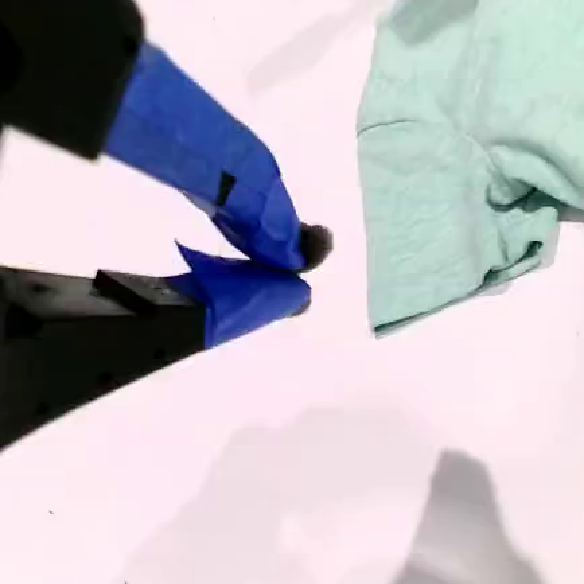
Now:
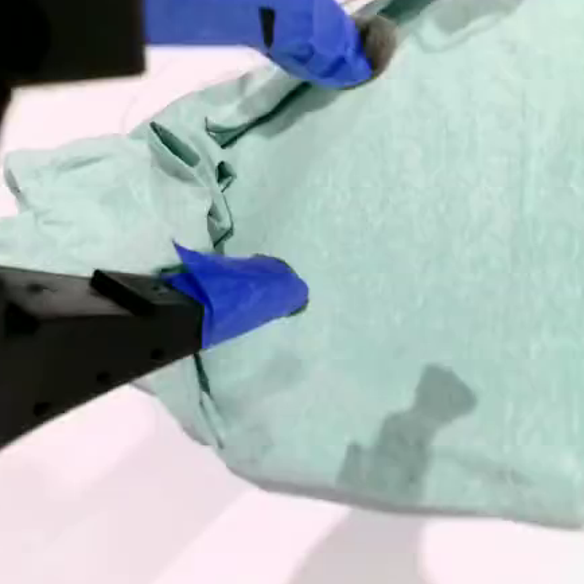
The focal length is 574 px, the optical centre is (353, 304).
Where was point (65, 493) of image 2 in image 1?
[460, 457]
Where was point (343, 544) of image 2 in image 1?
out of view
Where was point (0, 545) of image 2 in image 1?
[384, 512]
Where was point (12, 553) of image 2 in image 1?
[403, 524]
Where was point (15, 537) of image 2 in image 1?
[402, 504]
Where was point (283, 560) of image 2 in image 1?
out of view
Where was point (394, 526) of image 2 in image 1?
out of view
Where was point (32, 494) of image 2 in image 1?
[414, 454]
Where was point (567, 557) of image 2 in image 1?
out of view
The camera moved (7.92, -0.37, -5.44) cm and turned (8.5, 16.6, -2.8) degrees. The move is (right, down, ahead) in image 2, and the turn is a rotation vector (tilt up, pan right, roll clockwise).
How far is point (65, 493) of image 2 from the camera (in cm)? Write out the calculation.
Same point in image 1: (460, 457)
Lens distortion: too large to triangulate
Depth by eye ~ 20.0 cm
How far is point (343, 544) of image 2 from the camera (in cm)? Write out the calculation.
Same point in image 1: out of view, so can't triangulate
Depth by eye ~ 16.0 cm
